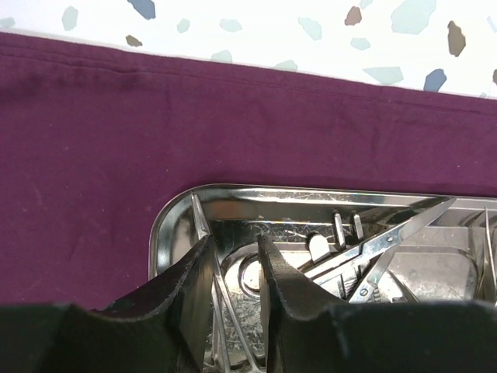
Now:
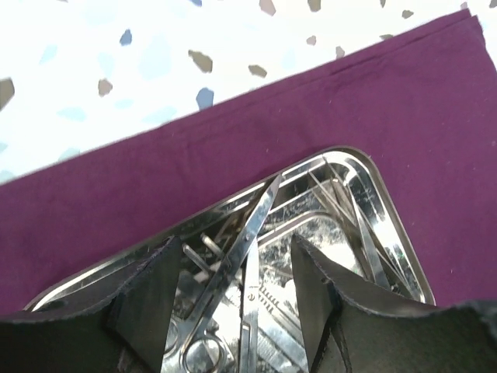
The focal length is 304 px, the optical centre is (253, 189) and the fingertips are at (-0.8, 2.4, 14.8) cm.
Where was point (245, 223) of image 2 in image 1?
[398, 224]
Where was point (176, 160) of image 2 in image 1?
[378, 128]
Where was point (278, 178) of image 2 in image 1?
[452, 200]
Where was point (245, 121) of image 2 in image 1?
[460, 126]
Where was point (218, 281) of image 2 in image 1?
[344, 260]
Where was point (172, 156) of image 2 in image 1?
[377, 122]
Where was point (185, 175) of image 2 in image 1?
[376, 147]
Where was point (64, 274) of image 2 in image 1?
[225, 177]
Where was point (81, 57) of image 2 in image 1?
out of view
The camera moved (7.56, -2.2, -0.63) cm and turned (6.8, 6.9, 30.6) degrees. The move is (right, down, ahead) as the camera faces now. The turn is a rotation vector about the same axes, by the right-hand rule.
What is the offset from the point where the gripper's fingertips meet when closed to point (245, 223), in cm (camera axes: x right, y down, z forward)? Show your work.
Match in image 1: (398, 224)
Lens distortion: small
With the camera's turn undone = (398, 224) rotated by (-6.8, -6.9, -30.6) degrees = (364, 190)
Disparity in x = 364 - 245 = 119 px
Pixels from centre = 364 - 253 = 111 px
Depth = (focal length · move right - pixels from centre · move ahead) / disparity = (304 · 7.56 - 111 · (-0.63)) / 119 = (2298.24 - (-69.93)) / 119 = 2368.17 / 119 = 19.9 cm
Right of the camera = (x - centre x) · depth / focal length = (245 - 253) · 19.9 / 304 = -0.5 cm
Down from the camera = (y - centre y) · depth / focal length = (223 - 189) · 19.9 / 304 = 2.2 cm
From the fingertips = (right, down, depth) - fingertips = (-0.5, 2.2, 19.9) - (-0.8, 2.4, 14.8) = (0.3, -0.2, 5.1) cm
Between the fingers? no
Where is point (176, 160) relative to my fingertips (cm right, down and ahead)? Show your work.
Match in image 1: (378, 128)
Lens distortion: small
With the camera's turn undone = (378, 128) rotated by (-6.8, -6.9, -30.6) degrees = (300, 122)
Disparity in x = 300 - 176 = 124 px
Pixels from centre = 300 - 253 = 47 px
Depth = (focal length · move right - pixels from centre · move ahead) / disparity = (304 · 7.56 - 47 · (-0.63)) / 124 = (2298.24 - (-29.61)) / 124 = 2327.85 / 124 = 18.8 cm
Right of the camera = (x - centre x) · depth / focal length = (176 - 253) · 18.8 / 304 = -4.8 cm
Down from the camera = (y - centre y) · depth / focal length = (160 - 189) · 18.8 / 304 = -1.8 cm
From the fingertips = (right, down, depth) - fingertips = (-4.8, -1.8, 18.8) - (-0.8, 2.4, 14.8) = (-4.0, -4.2, 4.0) cm
Between the fingers? no
